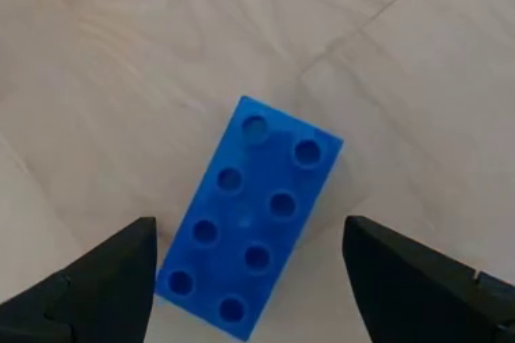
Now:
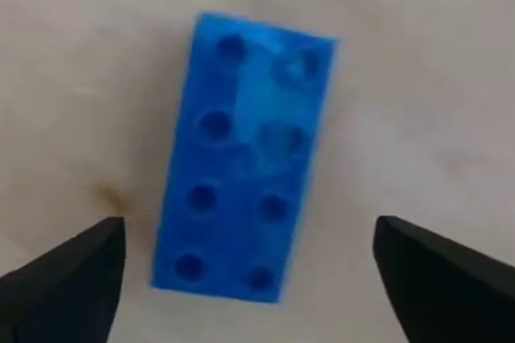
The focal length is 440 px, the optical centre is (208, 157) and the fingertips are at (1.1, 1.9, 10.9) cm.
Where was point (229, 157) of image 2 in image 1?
[232, 207]
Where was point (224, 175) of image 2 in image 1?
[225, 219]
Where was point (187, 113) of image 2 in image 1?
[212, 167]
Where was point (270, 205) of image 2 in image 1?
[255, 253]
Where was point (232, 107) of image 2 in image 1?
[243, 169]
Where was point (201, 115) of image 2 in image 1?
[219, 170]
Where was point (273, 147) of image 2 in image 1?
[268, 207]
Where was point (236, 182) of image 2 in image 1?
[234, 227]
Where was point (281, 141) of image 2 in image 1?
[275, 204]
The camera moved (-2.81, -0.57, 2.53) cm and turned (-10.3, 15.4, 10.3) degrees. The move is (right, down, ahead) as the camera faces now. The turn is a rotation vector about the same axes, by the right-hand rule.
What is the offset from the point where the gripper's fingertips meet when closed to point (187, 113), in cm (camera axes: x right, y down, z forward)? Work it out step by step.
Same point in image 1: (212, 167)
Lens distortion: small
Corrected for the turn = (212, 167) rotated by (10.3, -15.4, -10.3) degrees = (85, 96)
Shift in x = 85 - 187 = -102 px
Pixels from centre = 85 - 208 = -123 px
Depth = (focal length * move right - pixels from centre * move ahead) / shift = (440 * (-2.81) - (-123) * 2.53) / (-102) = (-1236.4 - (-311.19)) / (-102) = -925.21 / (-102) = 9.1 cm
Right of the camera = (x - centre x) * depth / focal length = (187 - 208) * 9.1 / 440 = -0.4 cm
Down from the camera = (y - centre y) * depth / focal length = (113 - 157) * 9.1 / 440 = -0.9 cm
Offset = (right, down, depth) - fingertips = (-0.4, -0.9, 9.1) - (1.1, 1.9, 10.9) = (-1.5, -2.8, -1.8) cm
Would the fingertips close on that exact spot? no
